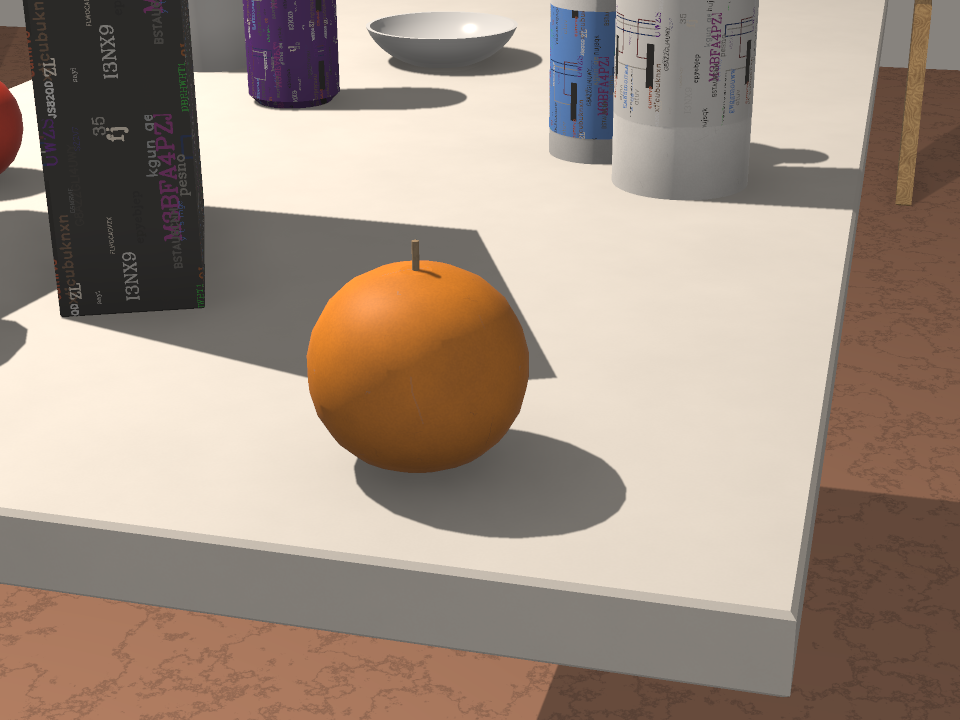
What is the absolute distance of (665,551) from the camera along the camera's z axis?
0.482 metres

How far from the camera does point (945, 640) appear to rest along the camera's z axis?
192.8 cm

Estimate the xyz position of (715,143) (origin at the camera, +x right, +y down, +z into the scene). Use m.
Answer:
(0.126, -0.116, 0.822)

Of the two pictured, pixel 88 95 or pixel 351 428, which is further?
pixel 88 95

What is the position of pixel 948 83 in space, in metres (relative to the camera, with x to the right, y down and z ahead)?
(1.474, -0.870, 4.843)

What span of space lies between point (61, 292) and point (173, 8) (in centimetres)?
13.3

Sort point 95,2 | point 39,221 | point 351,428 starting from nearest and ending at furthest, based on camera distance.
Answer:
1. point 351,428
2. point 95,2
3. point 39,221

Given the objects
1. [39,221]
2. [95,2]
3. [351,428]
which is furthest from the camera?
[39,221]

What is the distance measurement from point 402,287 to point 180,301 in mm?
205

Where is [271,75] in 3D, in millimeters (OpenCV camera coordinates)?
(-138, -189, 1021)

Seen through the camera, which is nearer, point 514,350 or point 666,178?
point 514,350

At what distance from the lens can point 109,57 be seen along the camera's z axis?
2.084ft

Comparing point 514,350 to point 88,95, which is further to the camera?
point 88,95

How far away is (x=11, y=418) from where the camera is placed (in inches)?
22.71

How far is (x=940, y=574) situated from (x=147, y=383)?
167.5cm

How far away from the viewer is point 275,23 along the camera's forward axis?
1006 mm

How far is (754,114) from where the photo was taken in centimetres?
100.9

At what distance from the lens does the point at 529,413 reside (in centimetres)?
57.8

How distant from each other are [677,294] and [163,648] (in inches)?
54.20

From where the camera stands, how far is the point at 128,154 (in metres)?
0.652

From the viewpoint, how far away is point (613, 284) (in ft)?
2.325

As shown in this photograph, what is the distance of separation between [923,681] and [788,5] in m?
0.879

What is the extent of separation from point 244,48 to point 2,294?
0.492 meters
